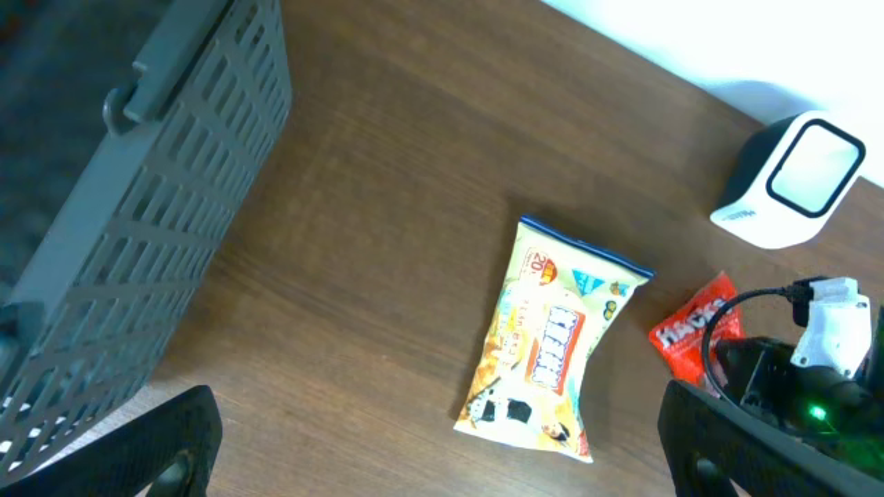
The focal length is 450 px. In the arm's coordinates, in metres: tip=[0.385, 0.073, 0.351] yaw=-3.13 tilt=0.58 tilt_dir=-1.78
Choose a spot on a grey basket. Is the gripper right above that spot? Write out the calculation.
Grey basket: at (105, 280)
Where the gripper would land: (391, 322)
Offset right in the image: about -0.158 m
Offset up in the image: about 0.031 m
Image right, in the arm's axes = (cos(yaw), sin(yaw)) = (cos(-3.13), sin(-3.13)) = (-1.000, -0.012)
Image up, in the arm's axes = (-sin(yaw), cos(yaw)) = (0.012, -1.000)
Move = offset right * image right + offset up * image up = -0.158 * (-1.000, -0.012) + 0.031 * (0.012, -1.000) = (0.158, -0.029) m
Goal = tip + move = (0.385, 0.073) + (0.158, -0.029) = (0.543, 0.044) m
Distance to move = sqrt(0.158^2 + (-0.029)^2) = 0.161 m
Lined up (within 0.02 m)? 0.161 >= 0.02, so no
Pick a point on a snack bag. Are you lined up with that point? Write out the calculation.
Snack bag: at (572, 283)
Where the gripper would land: (391, 322)
Offset right in the image: about 0.170 m
Offset up in the image: about 0.039 m
Image right, in the arm's axes = (cos(yaw), sin(yaw)) = (cos(-3.13), sin(-3.13)) = (-1.000, -0.012)
Image up, in the arm's axes = (-sin(yaw), cos(yaw)) = (0.012, -1.000)
Move = offset right * image right + offset up * image up = 0.170 * (-1.000, -0.012) + 0.039 * (0.012, -1.000) = (-0.170, -0.041) m
Goal = tip + move = (0.385, 0.073) + (-0.170, -0.041) = (0.215, 0.032) m
Distance to move = sqrt((-0.170)^2 + (-0.041)^2) = 0.175 m
Lined up (within 0.02 m)? 0.175 >= 0.02, so no
